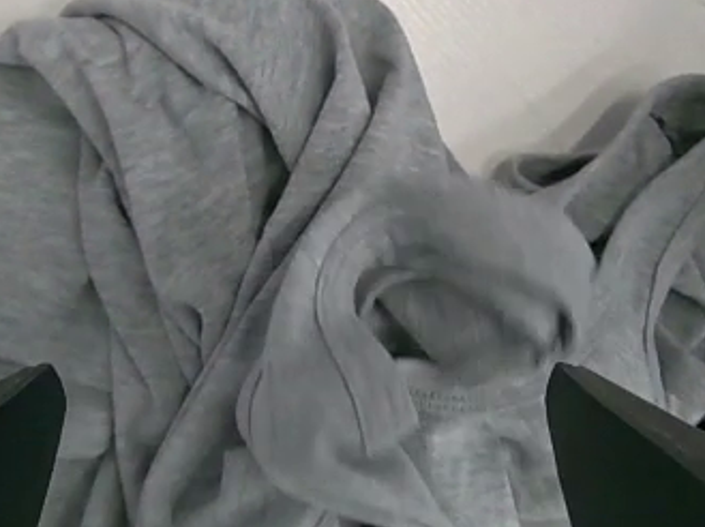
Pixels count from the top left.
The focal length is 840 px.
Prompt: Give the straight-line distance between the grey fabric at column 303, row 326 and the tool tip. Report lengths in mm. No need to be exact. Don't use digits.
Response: sixty-six millimetres

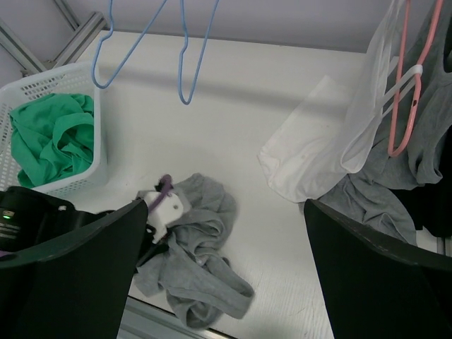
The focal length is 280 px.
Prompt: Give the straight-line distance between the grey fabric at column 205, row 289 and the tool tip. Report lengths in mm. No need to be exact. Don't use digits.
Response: three hundred forty-one millimetres

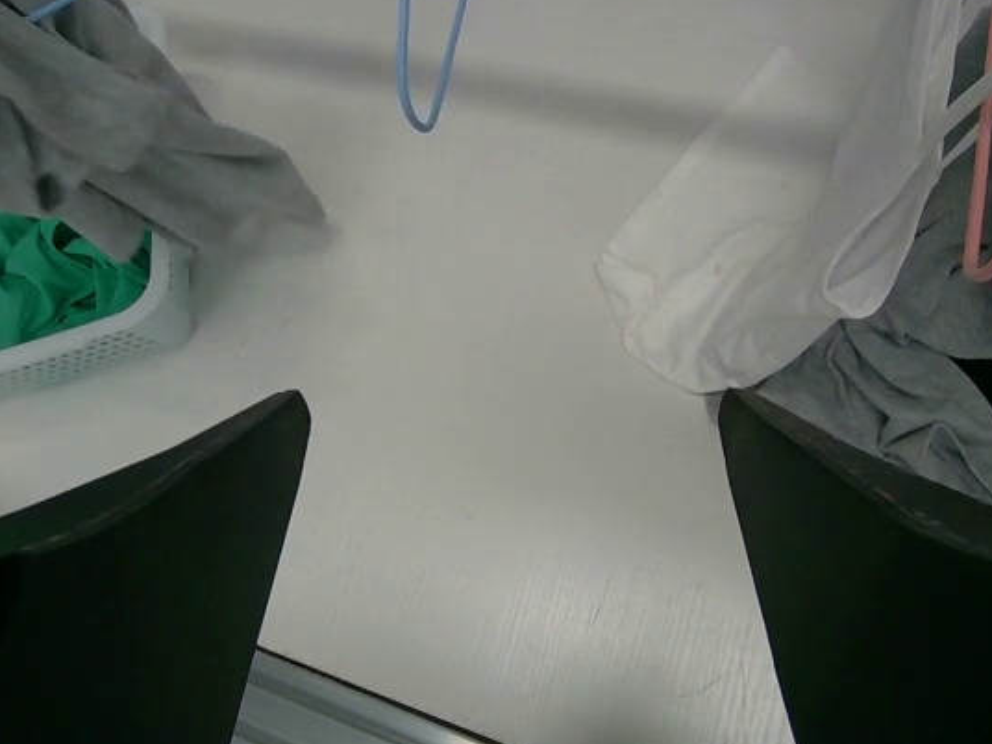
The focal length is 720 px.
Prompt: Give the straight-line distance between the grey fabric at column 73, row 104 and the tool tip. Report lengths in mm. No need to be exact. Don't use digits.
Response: three hundred twenty-six millimetres

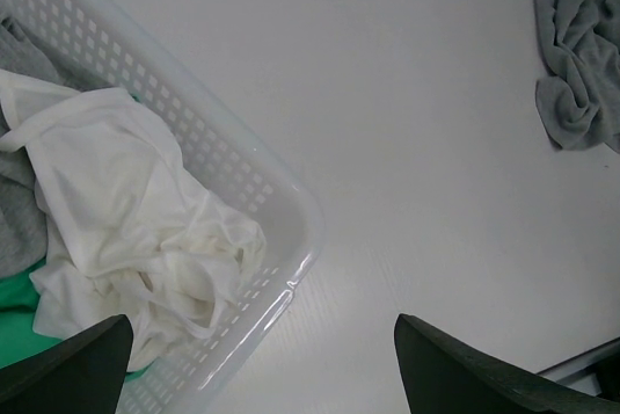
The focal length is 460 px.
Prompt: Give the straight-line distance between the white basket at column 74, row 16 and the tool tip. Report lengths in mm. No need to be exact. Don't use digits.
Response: two hundred sixty-two millimetres

